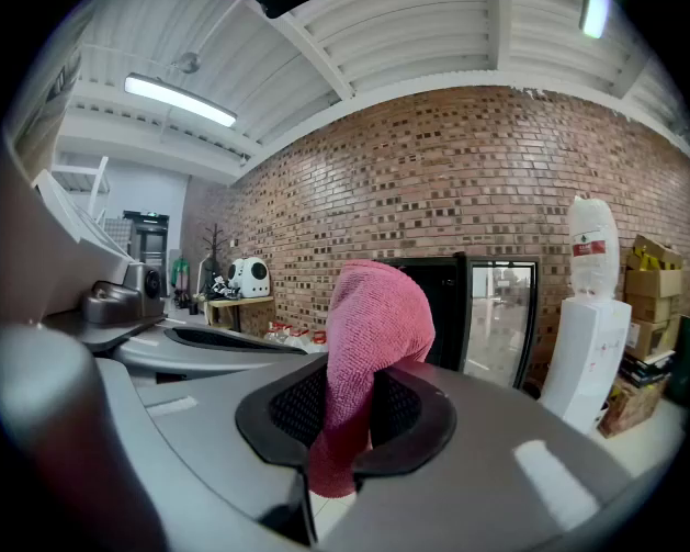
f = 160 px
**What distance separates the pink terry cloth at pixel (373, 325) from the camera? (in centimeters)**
8.6

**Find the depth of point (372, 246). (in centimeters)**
113.6

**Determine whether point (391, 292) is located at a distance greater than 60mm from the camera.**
yes

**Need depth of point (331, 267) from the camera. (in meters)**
1.309

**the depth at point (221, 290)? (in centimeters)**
131.1

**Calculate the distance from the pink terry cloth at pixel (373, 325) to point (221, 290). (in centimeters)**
168.3

